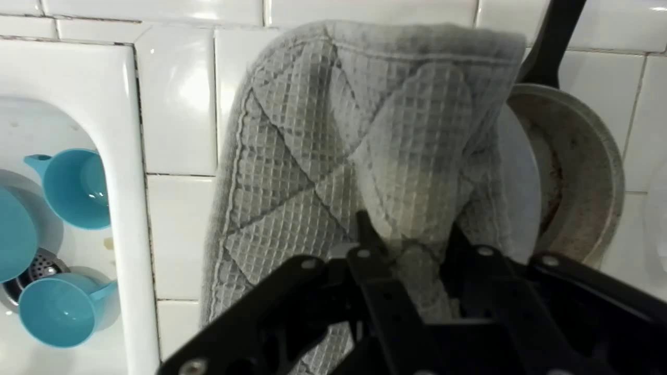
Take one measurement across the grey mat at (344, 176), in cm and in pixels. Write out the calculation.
True size ≈ 12.1 cm
Opposite edges: (219, 168), (505, 188)
Size in the image = sqrt((505 - 219)^2 + (188 - 168)^2) = 287 px
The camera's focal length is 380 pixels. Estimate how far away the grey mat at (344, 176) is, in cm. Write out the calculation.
Depth = focal length * true size / size in the image = 380 * 12.1 / 287 = 16.0 cm
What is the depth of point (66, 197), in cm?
45.7
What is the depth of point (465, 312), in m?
0.129
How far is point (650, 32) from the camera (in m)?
0.291
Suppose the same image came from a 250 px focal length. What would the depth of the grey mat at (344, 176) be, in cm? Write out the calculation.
Depth = focal length * true size / size in the image = 250 * 12.1 / 287 = 10.5 cm
